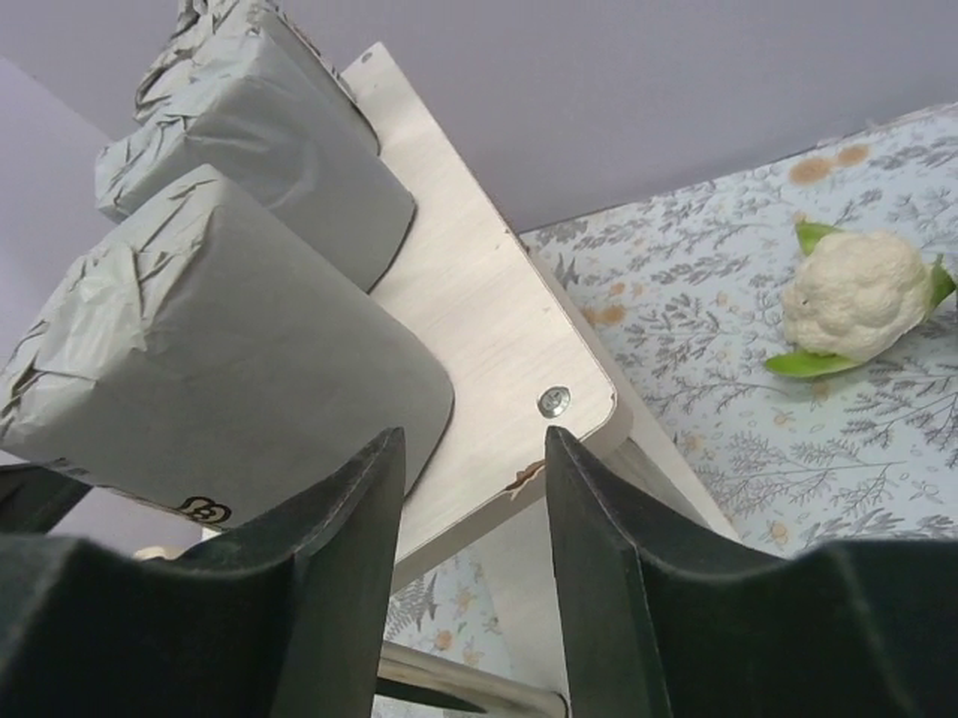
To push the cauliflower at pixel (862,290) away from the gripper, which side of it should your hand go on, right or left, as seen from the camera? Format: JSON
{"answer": "left"}
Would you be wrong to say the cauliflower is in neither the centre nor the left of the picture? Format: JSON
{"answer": "no"}
